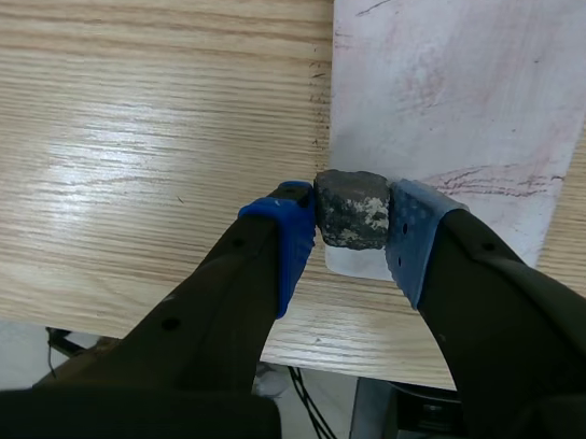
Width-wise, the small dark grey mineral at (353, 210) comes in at 23 mm.
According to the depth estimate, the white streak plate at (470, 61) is 100 mm from the camera.
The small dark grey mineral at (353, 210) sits 126 mm from the camera.
